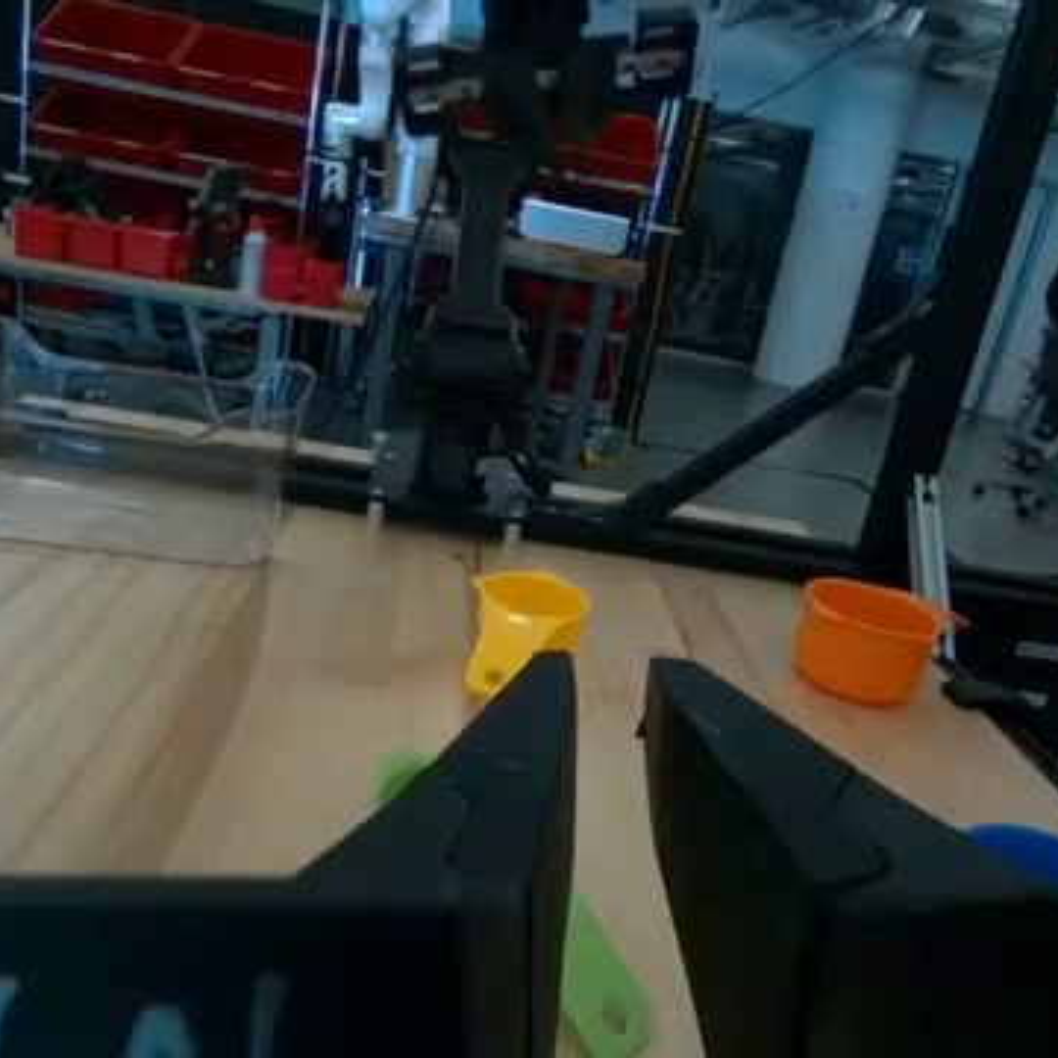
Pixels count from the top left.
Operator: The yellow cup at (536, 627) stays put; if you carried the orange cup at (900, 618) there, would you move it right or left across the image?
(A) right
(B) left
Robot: (B) left
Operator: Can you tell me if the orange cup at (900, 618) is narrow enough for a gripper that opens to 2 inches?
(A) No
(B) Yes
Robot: (A) No
